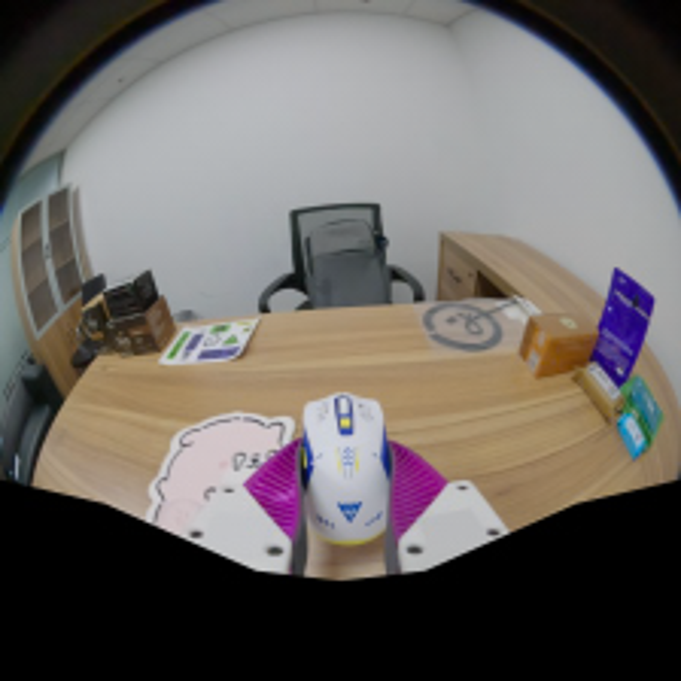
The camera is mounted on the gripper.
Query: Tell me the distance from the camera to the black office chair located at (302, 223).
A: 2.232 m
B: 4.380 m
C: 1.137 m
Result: C
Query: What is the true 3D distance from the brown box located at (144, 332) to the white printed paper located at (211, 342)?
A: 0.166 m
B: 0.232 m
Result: A
